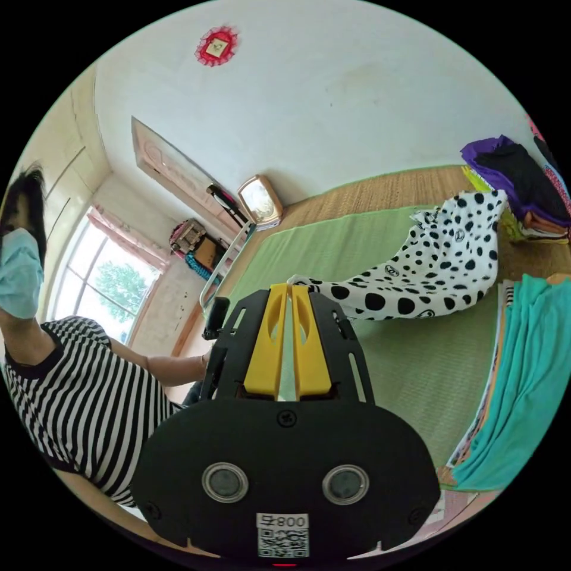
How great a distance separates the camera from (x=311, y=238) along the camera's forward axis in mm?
682

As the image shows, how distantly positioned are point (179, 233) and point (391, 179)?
7.703ft

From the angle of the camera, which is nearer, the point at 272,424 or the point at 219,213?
the point at 272,424

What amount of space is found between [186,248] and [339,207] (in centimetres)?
204.0

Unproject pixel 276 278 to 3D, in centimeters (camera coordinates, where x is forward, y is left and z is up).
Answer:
(70.8, 3.3, 5.2)

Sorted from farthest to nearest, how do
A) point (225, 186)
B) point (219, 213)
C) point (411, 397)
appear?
point (219, 213) > point (225, 186) > point (411, 397)

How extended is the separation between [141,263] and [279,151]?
2897 mm

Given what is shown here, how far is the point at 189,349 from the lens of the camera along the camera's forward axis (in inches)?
98.14

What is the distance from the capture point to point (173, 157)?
3.298 feet

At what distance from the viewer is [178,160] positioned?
3.373 feet

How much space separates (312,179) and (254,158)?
36.6 centimetres

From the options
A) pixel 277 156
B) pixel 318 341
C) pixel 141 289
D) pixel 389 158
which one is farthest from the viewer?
pixel 141 289

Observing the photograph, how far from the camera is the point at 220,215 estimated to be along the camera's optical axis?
1744 millimetres

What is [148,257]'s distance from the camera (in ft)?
7.314

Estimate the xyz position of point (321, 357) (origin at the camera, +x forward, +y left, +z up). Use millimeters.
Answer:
(71, -17, -30)

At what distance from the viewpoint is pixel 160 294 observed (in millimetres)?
2443

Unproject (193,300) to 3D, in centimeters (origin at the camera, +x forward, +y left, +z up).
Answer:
(283.2, 170.4, -18.3)

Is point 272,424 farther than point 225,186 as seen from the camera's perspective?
No

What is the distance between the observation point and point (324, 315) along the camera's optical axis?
0.297 ft

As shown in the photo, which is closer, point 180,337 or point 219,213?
point 219,213

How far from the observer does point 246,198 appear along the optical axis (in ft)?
3.587

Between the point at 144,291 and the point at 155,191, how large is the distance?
1.674m

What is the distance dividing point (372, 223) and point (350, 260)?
16.1cm
